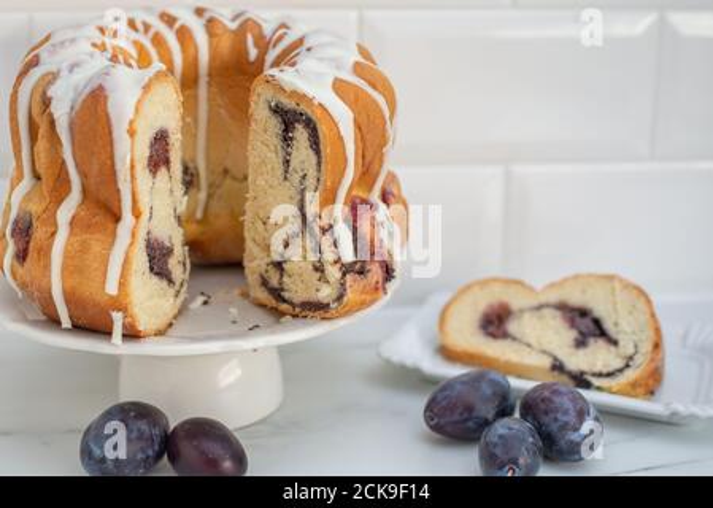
Operator: Need depth of the cake stand base located at [207, 384] from the camera.
Robot: 717 millimetres
